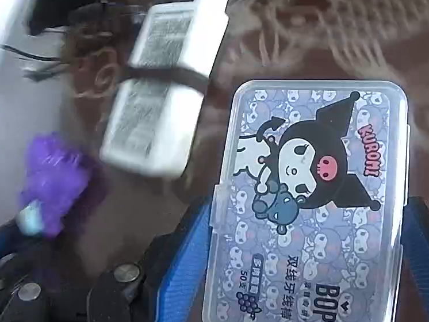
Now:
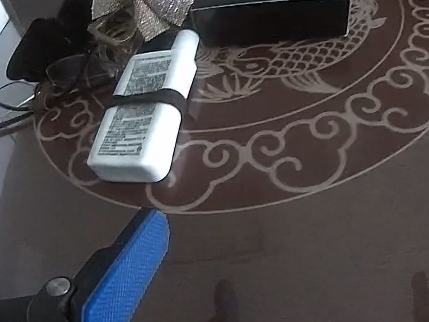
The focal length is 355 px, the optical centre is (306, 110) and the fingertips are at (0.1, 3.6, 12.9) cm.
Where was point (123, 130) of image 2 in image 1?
[136, 116]
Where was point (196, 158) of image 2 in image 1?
[219, 150]
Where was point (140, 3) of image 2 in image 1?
out of view
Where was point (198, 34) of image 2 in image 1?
out of view
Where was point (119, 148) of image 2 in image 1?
[131, 139]
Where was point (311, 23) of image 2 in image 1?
out of view
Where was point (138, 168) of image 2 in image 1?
[148, 170]
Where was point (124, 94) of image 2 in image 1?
[138, 63]
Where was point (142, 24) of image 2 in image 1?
out of view
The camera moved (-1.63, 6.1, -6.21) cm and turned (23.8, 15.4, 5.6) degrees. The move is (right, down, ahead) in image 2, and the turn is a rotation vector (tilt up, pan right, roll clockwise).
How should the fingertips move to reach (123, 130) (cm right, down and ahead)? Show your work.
Match in image 1: (136, 116)
Lens distortion: noticeable, but triangulation still works here
Without the rotation = (136, 116) rotated by (-23.8, -15.4, -5.6) degrees = (-27, 323)
Disparity in y = 323 - 130 = 193 px
Pixels from centre = 323 - 110 = 213 px
Depth = (focal length × move down - pixels from centre × move ahead) / disparity = (355 × 6.1 - 213 × (-6.21)) / 193 = (2165.5 - (-1322.73)) / 193 = 3488.23 / 193 = 18.1 cm
Right of the camera ≈ -10.4 cm
Down from the camera ≈ 1.2 cm
Offset = (right, down, depth) - fingertips = (-10.4, 1.2, 18.1) - (0.1, 3.6, 12.9) = (-10.5, -2.4, 5.2) cm
Between the fingers? no
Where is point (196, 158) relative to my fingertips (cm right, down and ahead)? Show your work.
Match in image 1: (219, 150)
Lens distortion: small
Without the rotation = (219, 150) rotated by (-23.8, -15.4, -5.6) degrees = (95, 352)
Disparity in y = 352 - 158 = 194 px
Pixels from centre = 352 - 110 = 242 px
Depth = (focal length × move down - pixels from centre × move ahead) / disparity = (355 × 6.1 - 242 × (-6.21)) / 194 = (2165.5 - (-1502.82)) / 194 = 3668.32 / 194 = 18.9 cm
Right of the camera ≈ -6.1 cm
Down from the camera ≈ 2.7 cm
Offset = (right, down, depth) - fingertips = (-6.1, 2.7, 18.9) - (0.1, 3.6, 12.9) = (-6.2, -0.9, 6.0) cm
Between the fingers? no
